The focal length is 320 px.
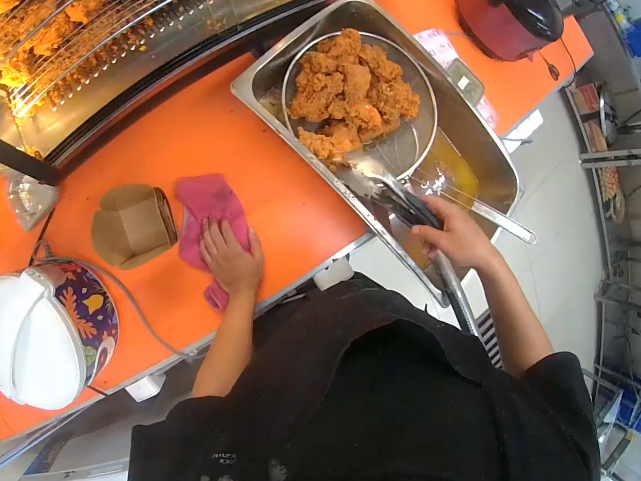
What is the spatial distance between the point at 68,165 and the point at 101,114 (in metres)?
0.125

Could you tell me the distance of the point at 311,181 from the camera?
63.1 cm

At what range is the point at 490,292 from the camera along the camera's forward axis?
1.251ft

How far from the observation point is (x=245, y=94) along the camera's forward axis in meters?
0.434

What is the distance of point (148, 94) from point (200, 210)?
23.6 cm

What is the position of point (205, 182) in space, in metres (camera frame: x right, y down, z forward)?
(-0.207, -0.106, 0.542)

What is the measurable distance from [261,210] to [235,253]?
121 millimetres

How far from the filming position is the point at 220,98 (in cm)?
56.0

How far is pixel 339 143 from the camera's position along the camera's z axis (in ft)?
1.686

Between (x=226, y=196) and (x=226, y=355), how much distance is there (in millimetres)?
290

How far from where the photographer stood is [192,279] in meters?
0.575

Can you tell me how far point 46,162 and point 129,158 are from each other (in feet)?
0.686

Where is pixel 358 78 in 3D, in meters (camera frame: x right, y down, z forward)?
(0.072, -0.267, 0.478)

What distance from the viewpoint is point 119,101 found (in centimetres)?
38.6

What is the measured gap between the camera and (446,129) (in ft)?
1.996

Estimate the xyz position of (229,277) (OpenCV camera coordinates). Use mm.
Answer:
(-162, 66, 544)

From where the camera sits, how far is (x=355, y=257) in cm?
147.4
